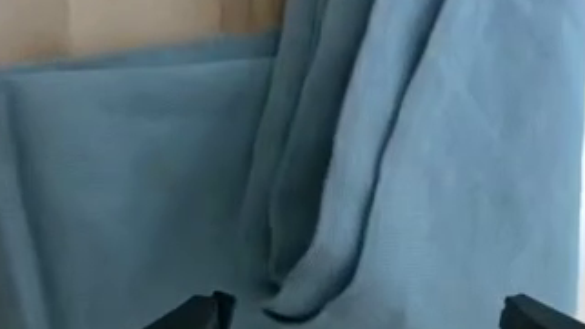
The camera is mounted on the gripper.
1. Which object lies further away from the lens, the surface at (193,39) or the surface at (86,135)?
surface at (193,39)
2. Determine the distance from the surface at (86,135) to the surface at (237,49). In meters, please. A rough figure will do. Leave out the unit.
0.04
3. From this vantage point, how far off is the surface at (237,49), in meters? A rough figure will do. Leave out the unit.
0.13
